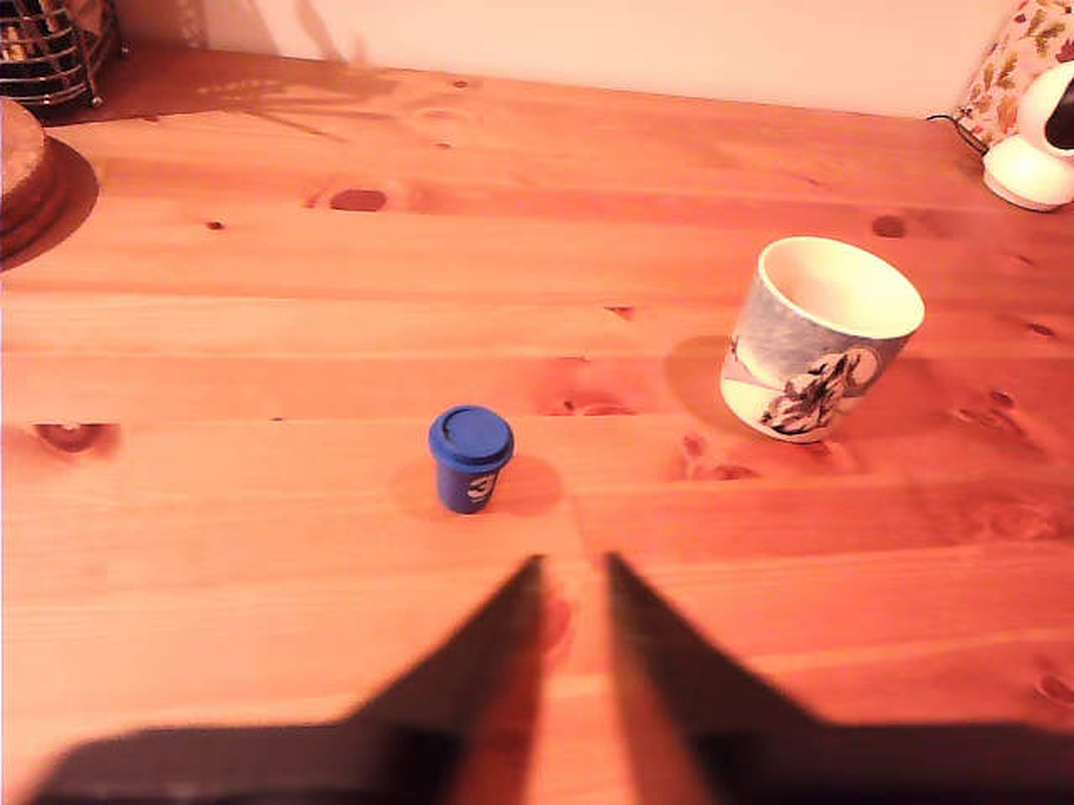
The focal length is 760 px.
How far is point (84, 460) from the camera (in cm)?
32.7
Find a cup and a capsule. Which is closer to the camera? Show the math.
Cup: at (821, 337), depth ~ 35.8 cm
Capsule: at (472, 457), depth ~ 31.1 cm
Depths: 31.1 < 35.8
Closer: capsule
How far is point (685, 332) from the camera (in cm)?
46.5
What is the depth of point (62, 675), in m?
0.265
